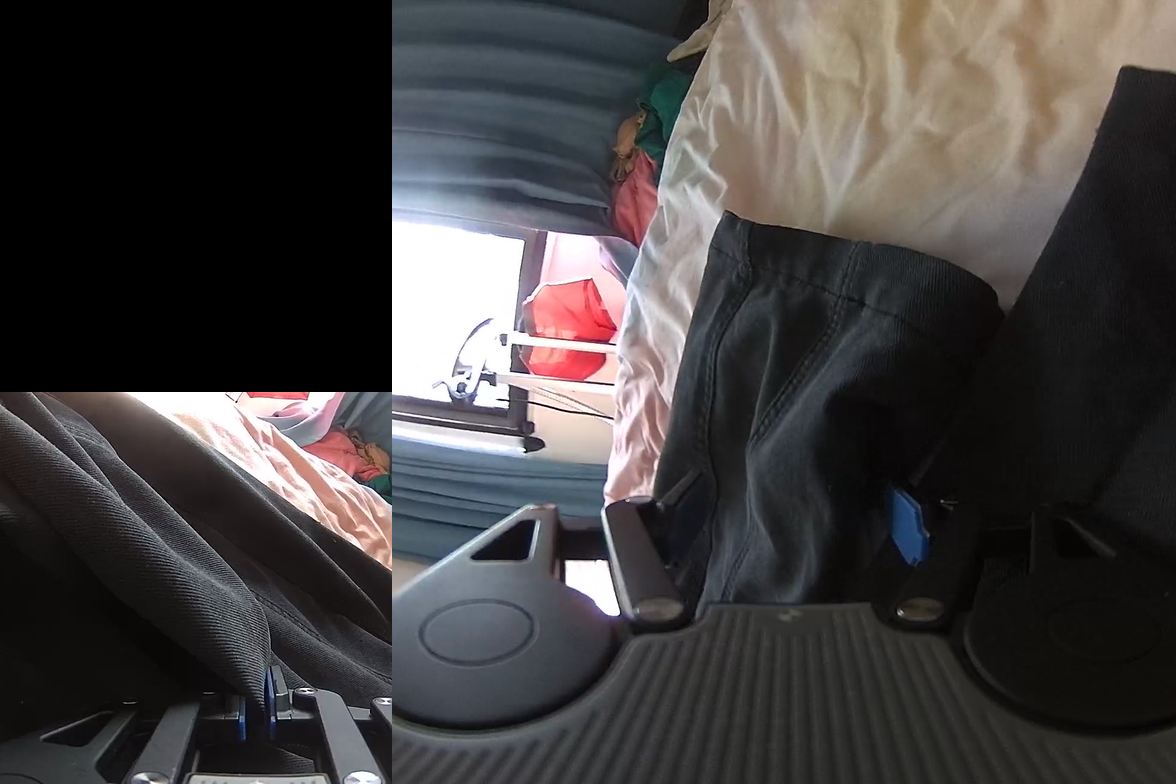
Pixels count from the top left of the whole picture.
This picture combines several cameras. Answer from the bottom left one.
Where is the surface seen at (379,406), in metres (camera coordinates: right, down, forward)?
(0.791, -0.836, 1.354)

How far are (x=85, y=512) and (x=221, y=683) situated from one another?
0.061 m

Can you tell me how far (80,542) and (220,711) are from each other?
5.8 centimetres

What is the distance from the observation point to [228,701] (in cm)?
9.7

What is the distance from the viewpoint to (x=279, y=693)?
4.17 inches

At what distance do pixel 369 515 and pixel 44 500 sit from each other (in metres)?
0.504

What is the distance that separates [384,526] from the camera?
0.521 meters

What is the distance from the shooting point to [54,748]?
0.234 ft

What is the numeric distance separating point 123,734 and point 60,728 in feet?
0.055

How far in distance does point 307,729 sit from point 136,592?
0.060m

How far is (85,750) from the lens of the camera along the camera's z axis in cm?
7.2

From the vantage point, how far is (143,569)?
0.097 meters

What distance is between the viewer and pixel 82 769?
65 millimetres

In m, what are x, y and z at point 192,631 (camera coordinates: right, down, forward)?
(-0.001, 0.012, 0.100)

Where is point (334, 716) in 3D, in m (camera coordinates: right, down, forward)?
(0.033, 0.032, 0.082)

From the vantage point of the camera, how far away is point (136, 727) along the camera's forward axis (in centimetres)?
8.8

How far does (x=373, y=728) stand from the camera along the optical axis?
0.082 meters

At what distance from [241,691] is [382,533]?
47.2 centimetres
